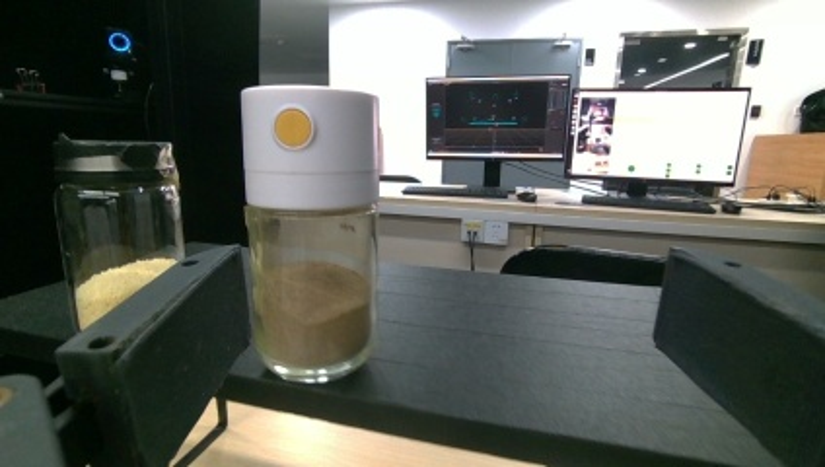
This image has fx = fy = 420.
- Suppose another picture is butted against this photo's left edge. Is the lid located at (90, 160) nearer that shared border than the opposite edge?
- Yes.
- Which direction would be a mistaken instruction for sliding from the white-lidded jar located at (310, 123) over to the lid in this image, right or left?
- Right.
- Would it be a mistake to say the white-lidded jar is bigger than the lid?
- No.
